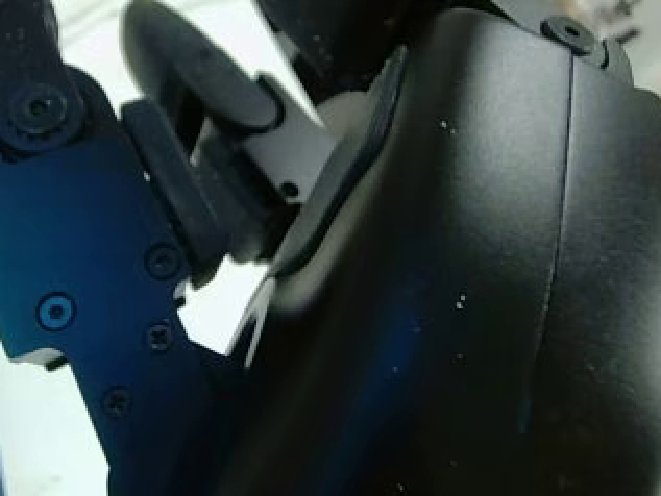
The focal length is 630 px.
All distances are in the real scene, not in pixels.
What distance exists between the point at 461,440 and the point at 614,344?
0.058 feet

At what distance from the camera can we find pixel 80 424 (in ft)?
0.92

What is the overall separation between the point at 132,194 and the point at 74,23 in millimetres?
342

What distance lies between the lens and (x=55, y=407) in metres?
0.27

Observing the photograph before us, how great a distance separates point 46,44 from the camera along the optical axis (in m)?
0.07

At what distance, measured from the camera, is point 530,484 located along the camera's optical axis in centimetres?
5.7

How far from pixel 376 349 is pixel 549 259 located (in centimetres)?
2.0

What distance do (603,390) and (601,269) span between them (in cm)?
1.1

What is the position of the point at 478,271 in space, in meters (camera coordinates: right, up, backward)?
(0.013, -0.002, -0.060)

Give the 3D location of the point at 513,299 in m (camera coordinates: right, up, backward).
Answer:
(0.016, -0.004, -0.061)

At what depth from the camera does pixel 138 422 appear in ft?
0.23

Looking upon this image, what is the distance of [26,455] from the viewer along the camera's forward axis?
0.26m

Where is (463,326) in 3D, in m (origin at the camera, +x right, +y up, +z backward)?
(0.011, -0.007, -0.058)

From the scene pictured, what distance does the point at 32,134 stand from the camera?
7.1cm

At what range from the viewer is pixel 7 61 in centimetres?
7.2

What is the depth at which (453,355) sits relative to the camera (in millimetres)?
57
